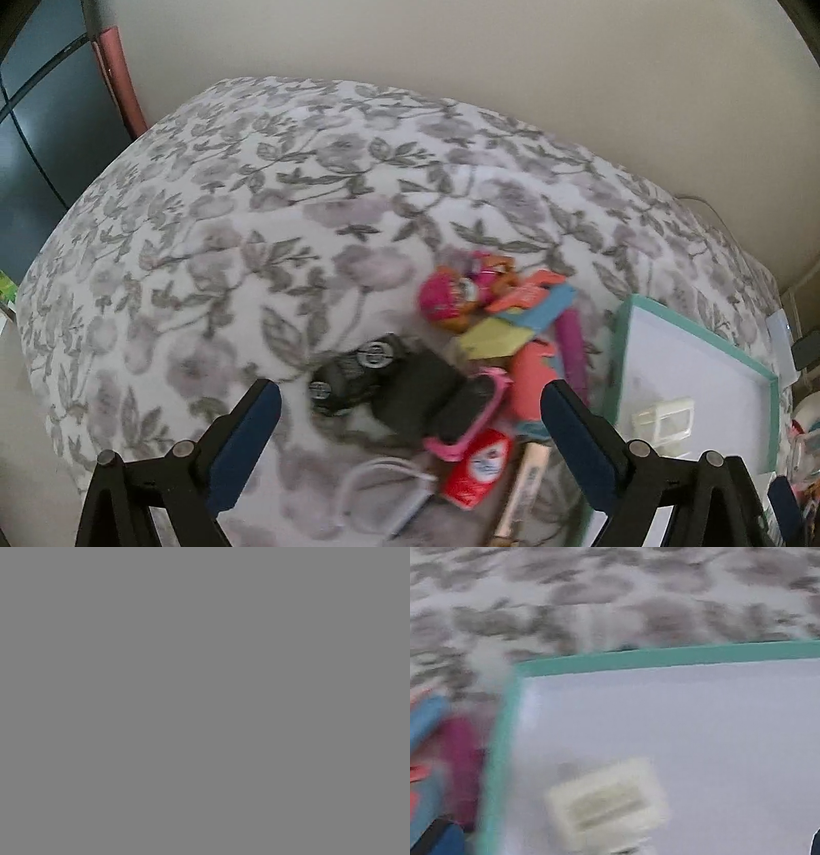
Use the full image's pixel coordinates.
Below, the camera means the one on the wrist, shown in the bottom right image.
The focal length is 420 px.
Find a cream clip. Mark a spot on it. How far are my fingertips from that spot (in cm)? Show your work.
Where the fingertips would meet: pixel (638, 816), depth ≈ 12.9 cm
Cream clip: pixel (607, 813), depth ≈ 19.7 cm
Forward = object depth - fingertip depth = 19.7 - 12.9 = 6.8 cm
Right of the fingertips ≈ -1.4 cm
Down from the fingertips ≈ 1.8 cm
Straight-line distance = sqrt(forward^2 + right^2 + down^2) = sqrt(6.8^2 + (-1.4)^2 + 1.8^2) = 7.2 cm
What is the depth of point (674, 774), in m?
0.24
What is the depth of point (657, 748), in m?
0.25
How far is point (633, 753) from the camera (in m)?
0.25
